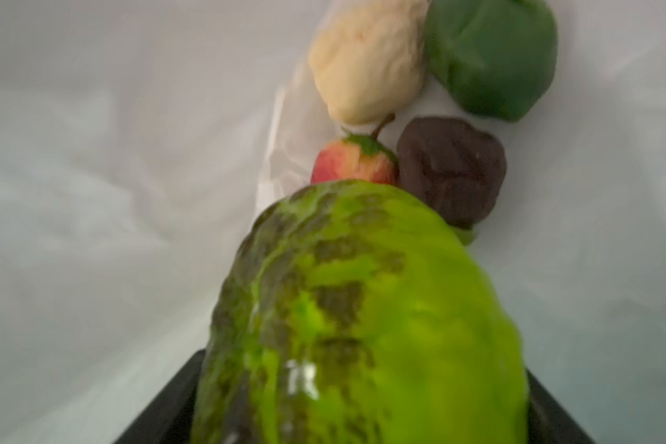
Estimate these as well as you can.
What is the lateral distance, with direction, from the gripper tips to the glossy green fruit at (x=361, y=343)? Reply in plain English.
The arm's lateral step to align the jaws with the glossy green fruit at (x=361, y=343) is 0.1 cm to the right.
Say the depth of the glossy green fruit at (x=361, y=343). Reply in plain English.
The z-distance from the camera to the glossy green fruit at (x=361, y=343) is 6.2 cm.
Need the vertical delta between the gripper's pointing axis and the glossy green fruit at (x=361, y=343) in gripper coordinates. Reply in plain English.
According to the wrist camera, the glossy green fruit at (x=361, y=343) sits relative to the claw's center line at 3.5 cm up.
